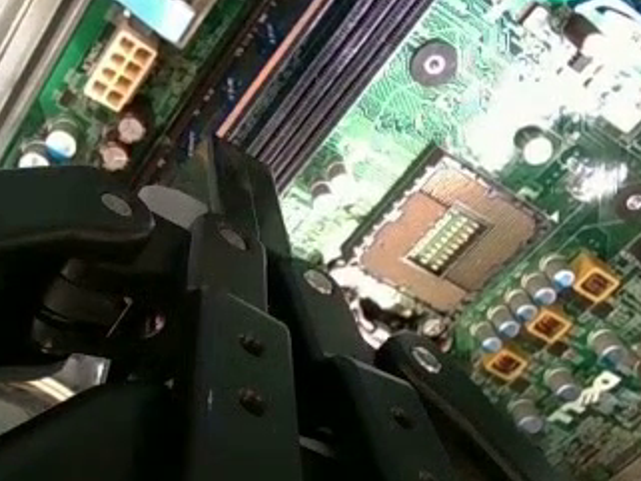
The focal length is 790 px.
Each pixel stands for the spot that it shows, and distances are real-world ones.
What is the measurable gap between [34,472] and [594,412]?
0.248m

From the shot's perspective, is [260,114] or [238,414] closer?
[238,414]

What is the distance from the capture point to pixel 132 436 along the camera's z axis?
0.079 m

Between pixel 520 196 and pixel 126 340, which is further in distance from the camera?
pixel 520 196

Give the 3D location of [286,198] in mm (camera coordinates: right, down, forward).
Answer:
(-10, -12, 219)

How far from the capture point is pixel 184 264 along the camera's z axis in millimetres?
108

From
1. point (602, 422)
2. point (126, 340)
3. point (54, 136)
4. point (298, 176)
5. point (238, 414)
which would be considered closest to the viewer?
point (238, 414)

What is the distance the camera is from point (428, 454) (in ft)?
0.298

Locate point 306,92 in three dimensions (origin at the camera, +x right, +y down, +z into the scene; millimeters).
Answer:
(-4, -37, 197)

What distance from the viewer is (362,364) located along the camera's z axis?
10.3 centimetres

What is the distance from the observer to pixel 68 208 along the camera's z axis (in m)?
0.099

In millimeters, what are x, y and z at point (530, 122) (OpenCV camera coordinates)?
(54, -31, 218)

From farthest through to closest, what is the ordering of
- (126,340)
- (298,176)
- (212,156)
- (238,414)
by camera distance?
(298,176)
(212,156)
(126,340)
(238,414)

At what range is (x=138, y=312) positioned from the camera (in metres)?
0.108

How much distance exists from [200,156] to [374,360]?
53 millimetres

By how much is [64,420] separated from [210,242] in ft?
0.144

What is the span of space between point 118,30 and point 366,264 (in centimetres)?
9.9

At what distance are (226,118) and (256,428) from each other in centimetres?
9.7

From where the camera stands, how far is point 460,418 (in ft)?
0.363

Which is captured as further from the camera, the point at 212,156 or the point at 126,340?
the point at 212,156

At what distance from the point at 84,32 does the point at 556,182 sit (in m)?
0.134

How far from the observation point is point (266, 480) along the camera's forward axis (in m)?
0.073

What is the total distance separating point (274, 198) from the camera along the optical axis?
0.479ft
